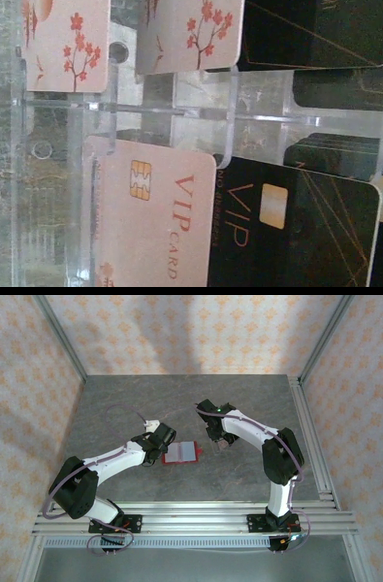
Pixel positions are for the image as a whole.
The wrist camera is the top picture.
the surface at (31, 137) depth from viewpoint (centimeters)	15
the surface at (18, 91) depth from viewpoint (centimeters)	14
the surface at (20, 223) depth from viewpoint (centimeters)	15
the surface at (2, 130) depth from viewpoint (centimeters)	14
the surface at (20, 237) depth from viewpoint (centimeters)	15
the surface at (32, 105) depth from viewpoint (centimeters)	14
